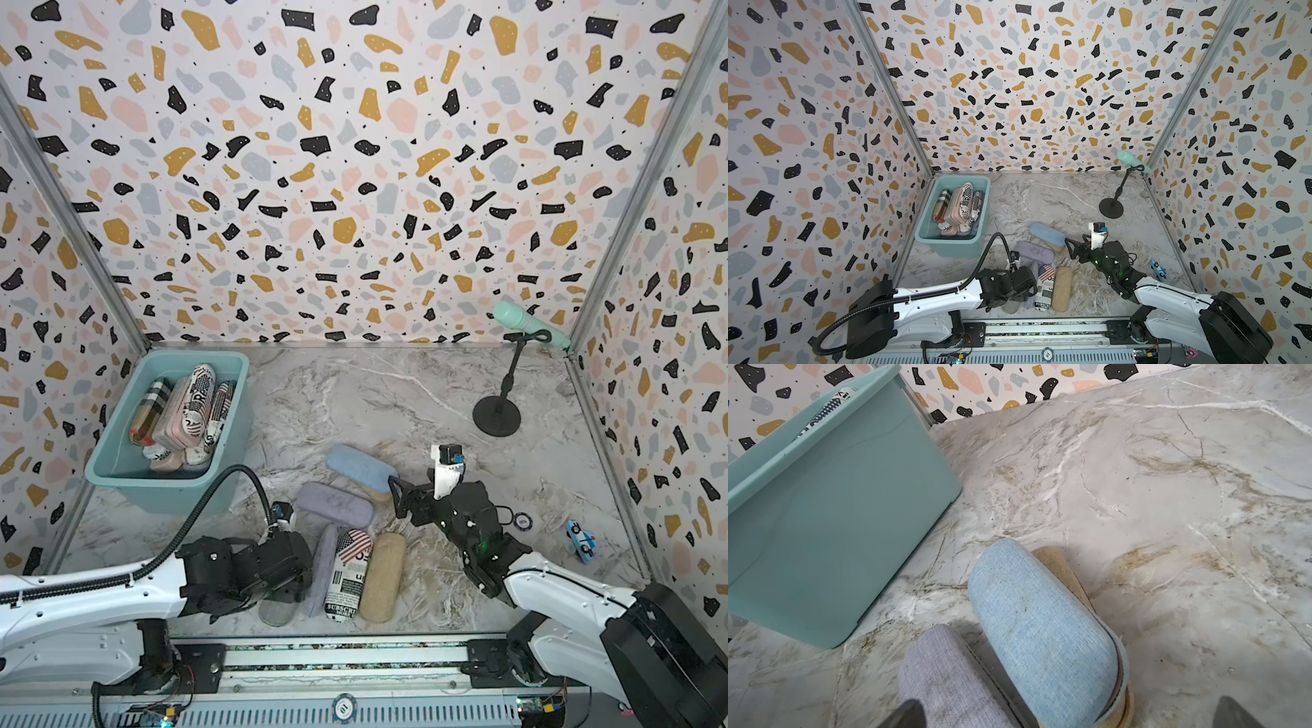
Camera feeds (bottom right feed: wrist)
Judging by depth only, is the light blue case at (x=1044, y=635) nearer to the viewer than pixel (x=781, y=582)? (Y/N) Y
Compute the depth of pixel (x=1114, y=597) in camera coordinates. Give it in inches. Roughly is fine. 10 inches
Tell me how far into the scene pixel (x=1274, y=696) sits, measured from the camera. Give it in inches. Roughly is fine. 6 inches
Which of the two, pixel (x=799, y=607) or pixel (x=1308, y=450), is further from the camera? pixel (x=799, y=607)
Report the depth value at pixel (x=809, y=625). Give it in inches. Roughly is fine. 15 inches
Checking: how far is pixel (x=754, y=441) from my camera right now in inches? Roughly is fine. 25 inches
